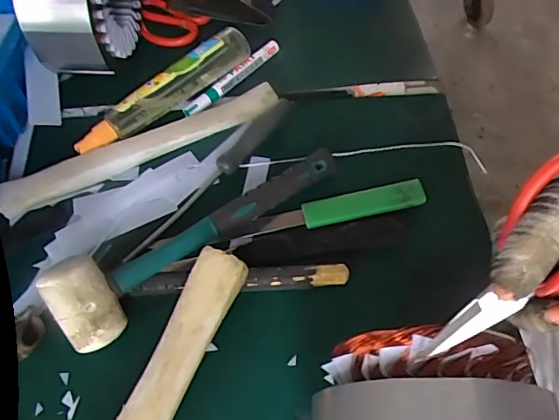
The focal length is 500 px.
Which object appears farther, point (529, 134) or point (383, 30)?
point (529, 134)

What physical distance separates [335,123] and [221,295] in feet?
0.78

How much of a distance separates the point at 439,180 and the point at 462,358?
0.790ft

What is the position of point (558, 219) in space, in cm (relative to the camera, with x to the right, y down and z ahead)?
(14.0, 0.5, 24.9)

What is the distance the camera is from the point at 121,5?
0.55m

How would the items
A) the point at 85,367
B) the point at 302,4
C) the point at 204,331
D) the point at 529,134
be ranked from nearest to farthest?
the point at 204,331 → the point at 85,367 → the point at 302,4 → the point at 529,134

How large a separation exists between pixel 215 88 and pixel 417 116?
225 mm

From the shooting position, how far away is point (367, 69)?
2.789 feet

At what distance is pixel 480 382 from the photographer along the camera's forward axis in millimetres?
263

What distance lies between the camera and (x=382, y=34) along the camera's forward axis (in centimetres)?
79.2

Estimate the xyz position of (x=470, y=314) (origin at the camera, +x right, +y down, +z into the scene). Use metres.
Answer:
(0.107, 0.059, 0.279)

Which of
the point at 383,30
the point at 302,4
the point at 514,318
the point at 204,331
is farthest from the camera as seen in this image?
the point at 383,30

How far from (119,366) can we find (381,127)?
354 mm

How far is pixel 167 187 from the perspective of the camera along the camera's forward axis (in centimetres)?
50.3

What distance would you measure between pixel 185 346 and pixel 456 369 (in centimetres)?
19.7

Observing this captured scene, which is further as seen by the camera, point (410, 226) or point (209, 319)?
point (410, 226)

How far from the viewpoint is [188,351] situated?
37.8 cm

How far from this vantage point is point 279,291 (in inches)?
17.47

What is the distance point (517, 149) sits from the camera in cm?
130.1

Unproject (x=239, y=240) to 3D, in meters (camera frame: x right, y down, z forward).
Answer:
(-0.038, 0.029, 0.474)

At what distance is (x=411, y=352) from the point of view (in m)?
0.29

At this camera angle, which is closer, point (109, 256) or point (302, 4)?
point (109, 256)

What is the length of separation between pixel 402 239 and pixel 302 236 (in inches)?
3.65
